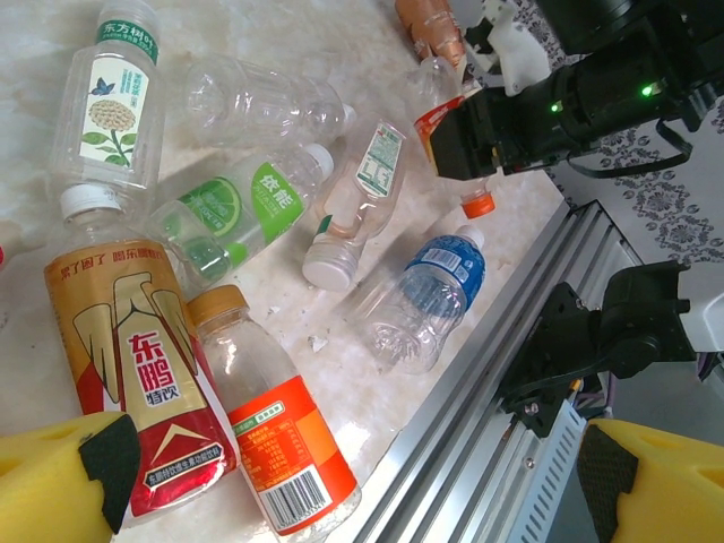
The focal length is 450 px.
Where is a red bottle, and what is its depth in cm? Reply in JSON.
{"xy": [136, 385], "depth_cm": 21.6}
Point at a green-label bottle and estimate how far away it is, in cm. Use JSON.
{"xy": [232, 209], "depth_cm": 28.7}
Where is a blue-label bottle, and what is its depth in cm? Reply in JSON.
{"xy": [424, 300], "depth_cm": 38.7}
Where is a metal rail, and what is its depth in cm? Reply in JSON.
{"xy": [475, 453], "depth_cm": 39.8}
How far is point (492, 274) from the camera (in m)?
0.494
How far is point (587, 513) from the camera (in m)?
0.444
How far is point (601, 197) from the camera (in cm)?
68.2
